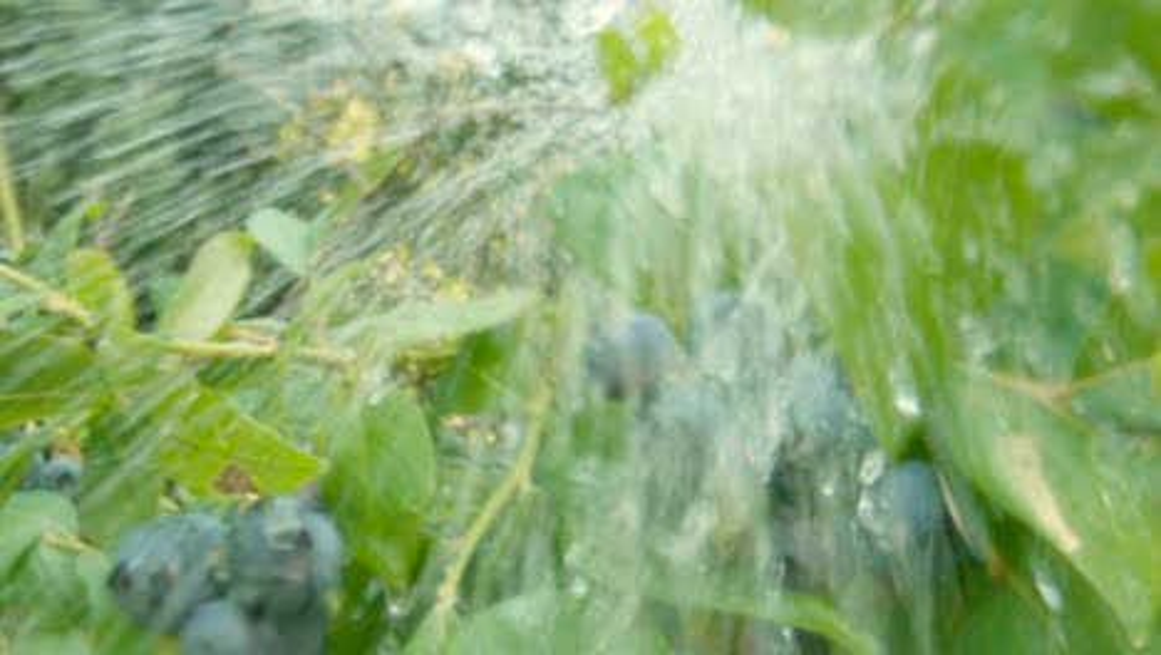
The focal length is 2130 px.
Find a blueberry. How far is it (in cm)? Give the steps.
Pixel: (281, 556)
Opposite edges: (246, 609), (313, 512)
Size in the image = √((313 − 246)² + (609 − 512)²) = 118 px
Actual size ≈ 1.7 cm
Depth = focal length × actual size / size in the image = 2130 × 1.7 / 118 = 30.7 cm
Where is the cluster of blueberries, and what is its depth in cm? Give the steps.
Pixel: (809, 447)
Opposite edges: (616, 316), (936, 566)
Size in the image = √((936 − 616)² + (566 − 316)²) = 406 px
Actual size ≈ 5.6 cm
Depth = focal length × actual size / size in the image = 2130 × 5.6 / 406 = 29.4 cm
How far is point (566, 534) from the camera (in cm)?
30.7
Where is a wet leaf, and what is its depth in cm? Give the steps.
Pixel: (437, 321)
Opposite edges: (343, 338), (534, 301)
Size in the image = √((534 − 343)² + (338 − 301)²) = 195 px
Actual size ≈ 2.9 cm
Depth = focal length × actual size / size in the image = 2130 × 2.9 / 195 = 31.7 cm
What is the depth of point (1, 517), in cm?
34.8
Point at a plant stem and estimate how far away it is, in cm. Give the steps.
Pixel: (494, 504)
Opposite edges: (437, 609), (551, 393)
Size in the image = √((551 − 437)² + (609 − 393)²) = 244 px
Actual size ≈ 3.6 cm
Depth = focal length × actual size / size in the image = 2130 × 3.6 / 244 = 31.4 cm
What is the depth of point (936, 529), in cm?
28.9
